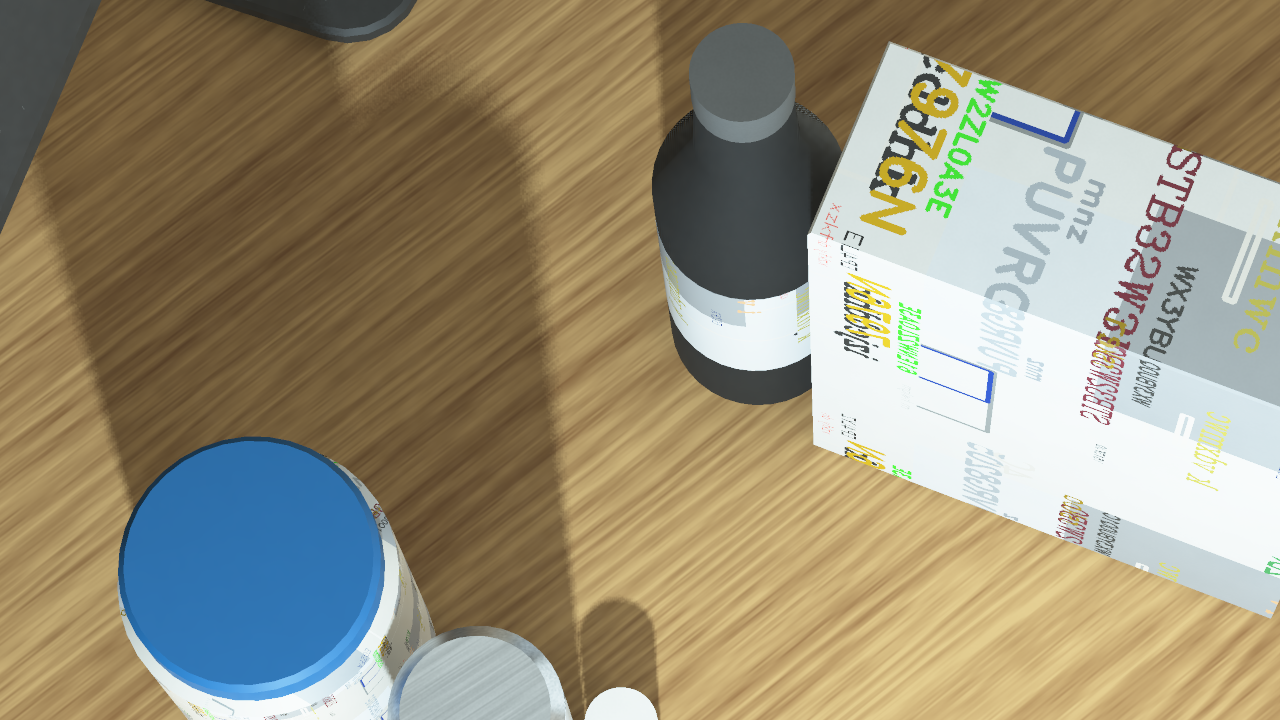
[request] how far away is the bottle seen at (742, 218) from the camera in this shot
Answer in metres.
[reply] 1.15
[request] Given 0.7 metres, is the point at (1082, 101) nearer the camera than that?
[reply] No
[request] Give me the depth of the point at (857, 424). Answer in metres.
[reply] 1.25
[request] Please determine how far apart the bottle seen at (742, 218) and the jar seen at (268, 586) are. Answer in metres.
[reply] 0.18
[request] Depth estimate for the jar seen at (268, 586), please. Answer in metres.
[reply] 1.15
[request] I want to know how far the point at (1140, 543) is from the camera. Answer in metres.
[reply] 1.25
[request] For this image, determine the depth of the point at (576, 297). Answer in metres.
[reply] 1.32
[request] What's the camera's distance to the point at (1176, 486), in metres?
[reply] 1.18
